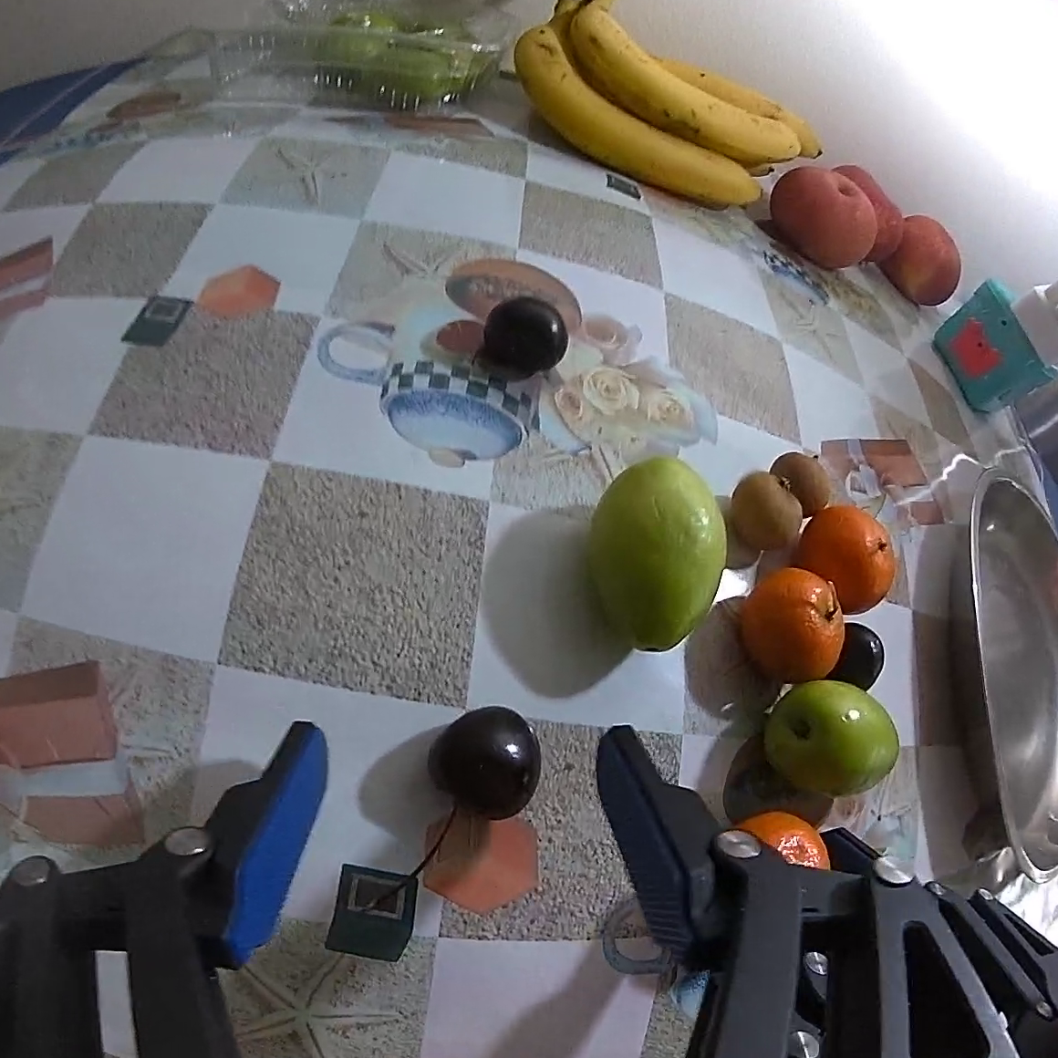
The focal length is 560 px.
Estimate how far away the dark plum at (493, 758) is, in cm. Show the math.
Actual span ~ 2.6 cm
Edge pixels: (452, 802), (528, 722)
Span in pixels = sqrt((528 - 452)**2 + (802 - 722)**2) = 110 px
Depth = focal length * actual span / span in pixels = 560 * 2.6 / 110 = 13.2 cm
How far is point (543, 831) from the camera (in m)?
0.137
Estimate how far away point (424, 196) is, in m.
0.205
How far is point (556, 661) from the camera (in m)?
0.153
